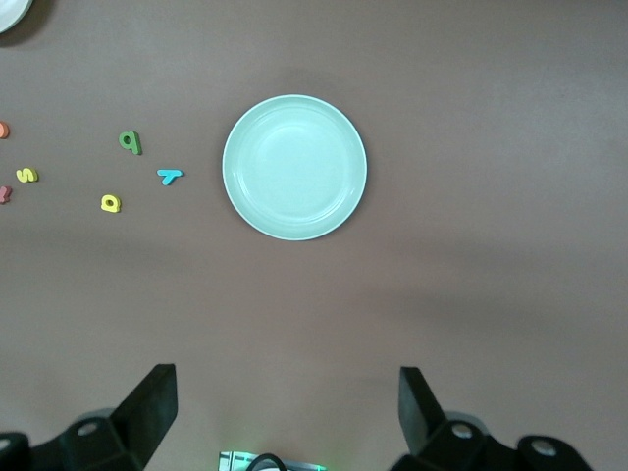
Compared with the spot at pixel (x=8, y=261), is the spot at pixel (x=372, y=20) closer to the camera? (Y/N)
Y
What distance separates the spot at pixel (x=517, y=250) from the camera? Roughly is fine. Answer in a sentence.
It's roughly 563 mm from the lens.
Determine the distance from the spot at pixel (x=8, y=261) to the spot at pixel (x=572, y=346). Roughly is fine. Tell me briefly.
Close to 908 mm.
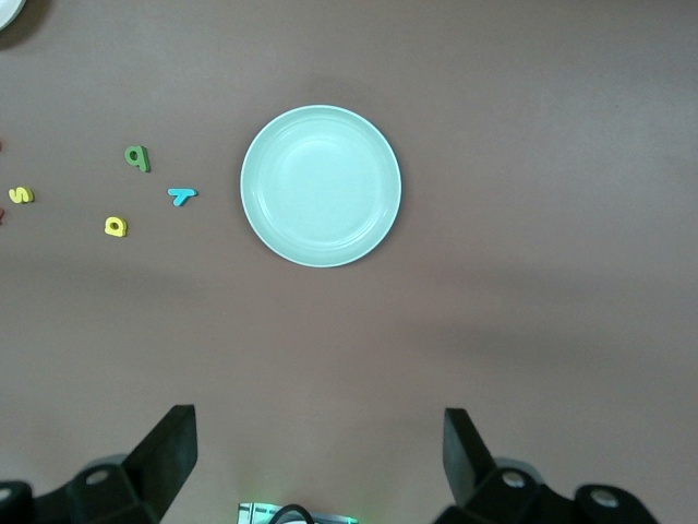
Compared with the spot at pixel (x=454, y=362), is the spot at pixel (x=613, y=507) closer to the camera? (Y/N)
Y
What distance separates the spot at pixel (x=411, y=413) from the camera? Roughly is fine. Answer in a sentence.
It's roughly 623 mm from the lens.
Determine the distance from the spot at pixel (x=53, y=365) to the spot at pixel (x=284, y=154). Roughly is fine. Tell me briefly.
Close to 469 mm.
